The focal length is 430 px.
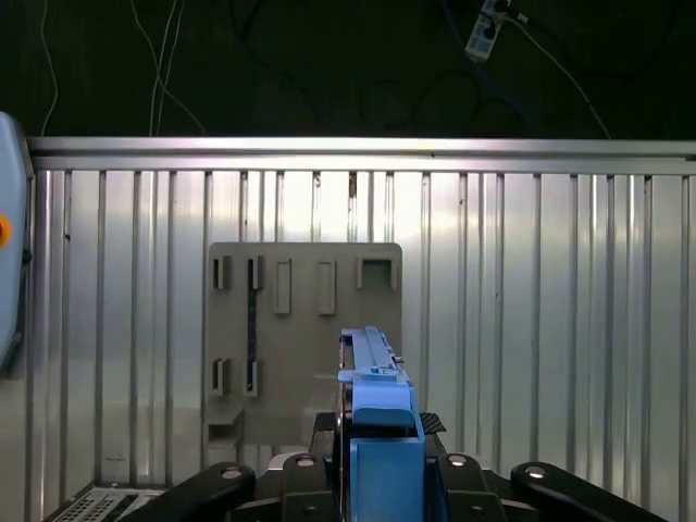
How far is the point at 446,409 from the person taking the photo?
1.521 feet

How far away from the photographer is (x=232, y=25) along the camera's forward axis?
133.2 cm

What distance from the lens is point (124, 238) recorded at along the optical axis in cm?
47.6

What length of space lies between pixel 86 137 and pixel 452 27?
1186 millimetres

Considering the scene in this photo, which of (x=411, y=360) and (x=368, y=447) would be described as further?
(x=411, y=360)

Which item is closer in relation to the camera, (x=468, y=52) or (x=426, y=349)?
(x=426, y=349)

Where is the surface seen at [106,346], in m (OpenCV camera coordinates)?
(-0.267, 0.088, 0.475)

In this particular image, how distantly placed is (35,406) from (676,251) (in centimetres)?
72.7

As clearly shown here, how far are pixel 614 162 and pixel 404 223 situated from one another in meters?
0.24

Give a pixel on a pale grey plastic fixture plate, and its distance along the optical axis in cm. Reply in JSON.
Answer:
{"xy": [303, 326], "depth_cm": 46.0}

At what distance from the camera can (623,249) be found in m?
0.46

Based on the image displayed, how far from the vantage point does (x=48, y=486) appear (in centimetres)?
47.7

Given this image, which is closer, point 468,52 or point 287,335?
point 287,335

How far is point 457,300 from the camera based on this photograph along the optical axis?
1.531 feet

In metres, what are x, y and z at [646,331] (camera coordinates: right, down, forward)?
(0.324, 0.069, 0.460)

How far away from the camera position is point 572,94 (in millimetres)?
1302

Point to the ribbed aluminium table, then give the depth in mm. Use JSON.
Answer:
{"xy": [544, 326], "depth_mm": 464}

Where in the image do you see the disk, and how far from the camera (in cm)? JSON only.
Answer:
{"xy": [376, 381], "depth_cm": 14.4}

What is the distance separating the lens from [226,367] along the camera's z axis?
1.496 ft

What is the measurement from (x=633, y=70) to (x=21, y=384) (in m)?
1.66
